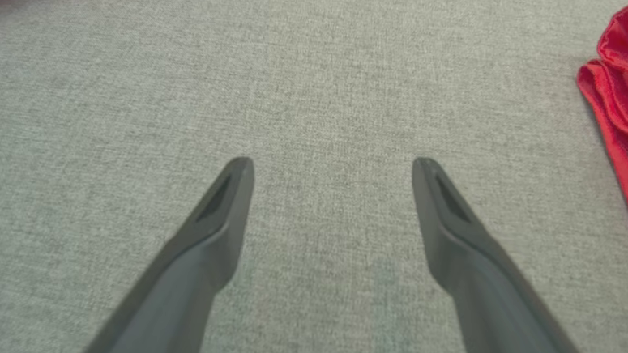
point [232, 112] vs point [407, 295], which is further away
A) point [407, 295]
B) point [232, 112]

B) point [232, 112]

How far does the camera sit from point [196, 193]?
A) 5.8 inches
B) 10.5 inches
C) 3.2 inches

A) 5.8 inches

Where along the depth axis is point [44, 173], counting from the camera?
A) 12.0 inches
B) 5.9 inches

B) 5.9 inches

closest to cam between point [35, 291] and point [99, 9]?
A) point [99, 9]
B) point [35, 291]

B) point [35, 291]

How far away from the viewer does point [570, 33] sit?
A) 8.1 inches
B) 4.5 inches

A) 8.1 inches

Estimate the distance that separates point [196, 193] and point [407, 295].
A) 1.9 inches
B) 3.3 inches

B) 3.3 inches

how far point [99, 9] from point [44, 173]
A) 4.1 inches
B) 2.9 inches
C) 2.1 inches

A) 4.1 inches

